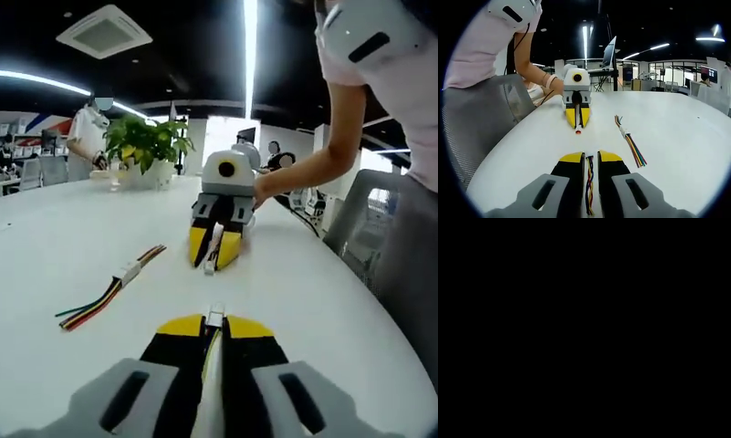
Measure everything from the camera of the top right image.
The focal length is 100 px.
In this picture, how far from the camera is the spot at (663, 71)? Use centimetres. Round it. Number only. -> 337
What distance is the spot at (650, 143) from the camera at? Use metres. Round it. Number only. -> 0.13
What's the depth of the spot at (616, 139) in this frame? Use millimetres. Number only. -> 156
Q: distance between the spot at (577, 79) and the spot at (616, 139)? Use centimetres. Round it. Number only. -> 18
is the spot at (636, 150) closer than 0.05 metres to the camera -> Nope
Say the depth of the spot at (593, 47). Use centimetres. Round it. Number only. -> 421
